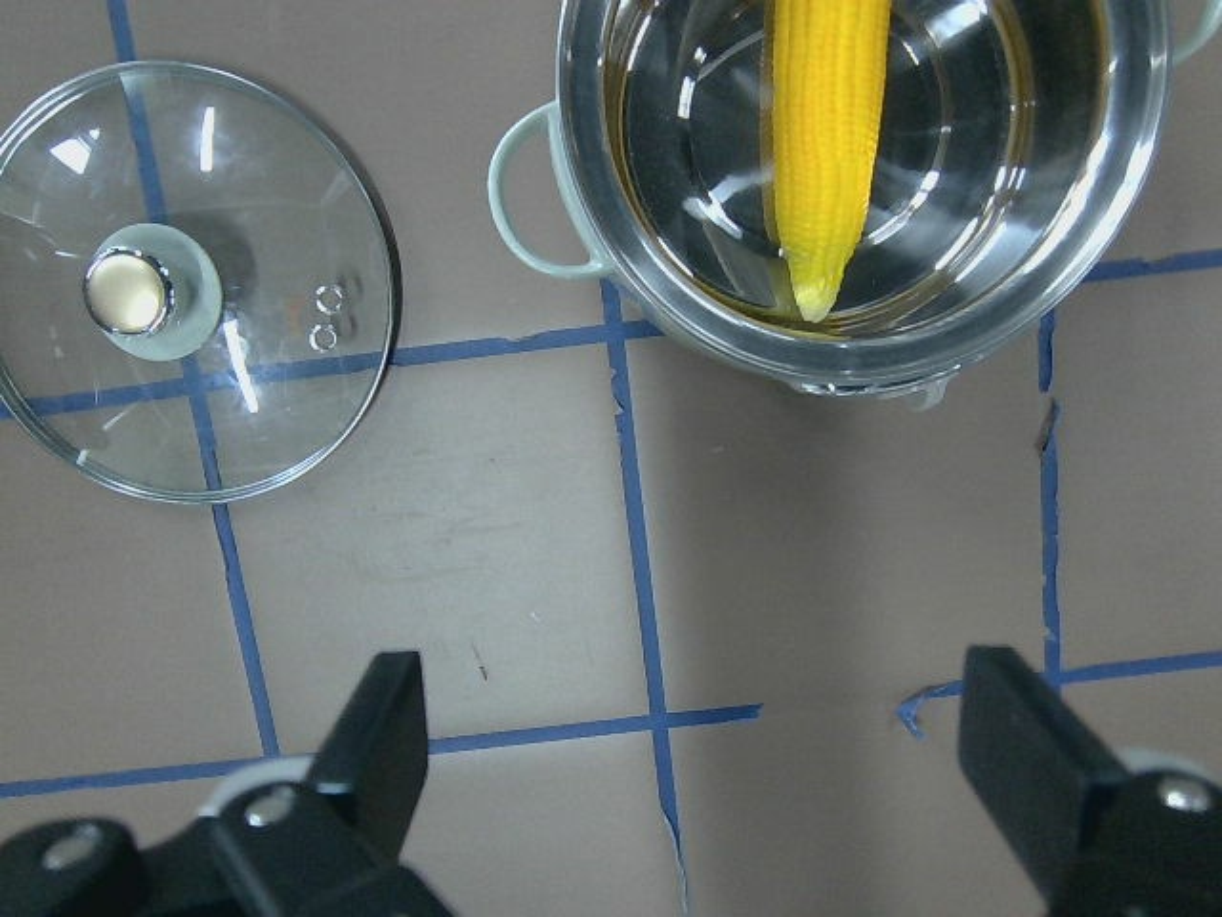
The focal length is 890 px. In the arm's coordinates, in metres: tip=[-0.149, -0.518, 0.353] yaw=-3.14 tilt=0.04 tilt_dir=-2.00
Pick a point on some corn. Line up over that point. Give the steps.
Corn: at (825, 42)
Spot straight below the gripper: (650, 418)
Offset right in the picture ≈ 0.076 m
Offset up in the picture ≈ 0.175 m
Picture right, in the arm's axes = (cos(yaw), sin(yaw)) = (cos(-3.14), sin(-3.14)) = (-1.000, -0.002)
Picture up, in the arm's axes = (-sin(yaw), cos(yaw)) = (0.002, -1.000)
Move = offset right × picture right + offset up × picture up = 0.076 × (-1.000, -0.002) + 0.175 × (0.002, -1.000) = (-0.076, -0.175) m
Target = tip + move = (-0.149, -0.518) + (-0.076, -0.175) = (-0.225, -0.693) m
Distance to move = √((-0.076)² + (-0.175)²) = 0.191 m
Already lined up (within 0.02 m)? 0.191 ≥ 0.02, so no
